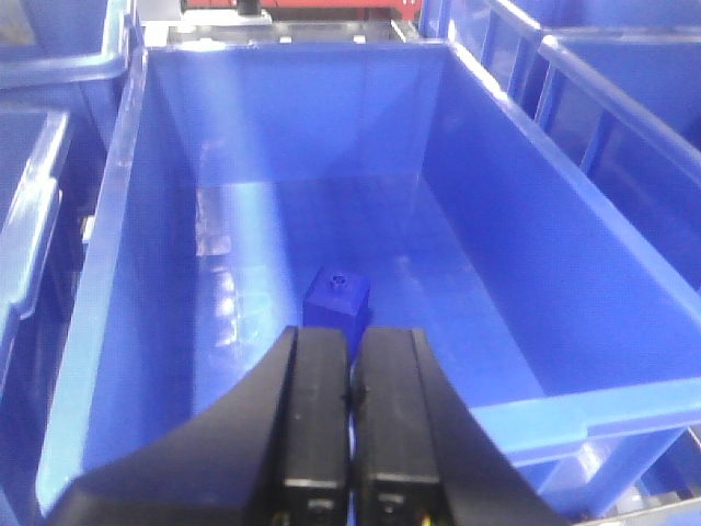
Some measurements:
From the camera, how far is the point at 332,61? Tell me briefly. Maybe 591mm.
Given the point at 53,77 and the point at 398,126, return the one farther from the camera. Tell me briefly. The point at 398,126, by depth.
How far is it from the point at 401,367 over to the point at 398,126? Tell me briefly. Straight line: 578mm.
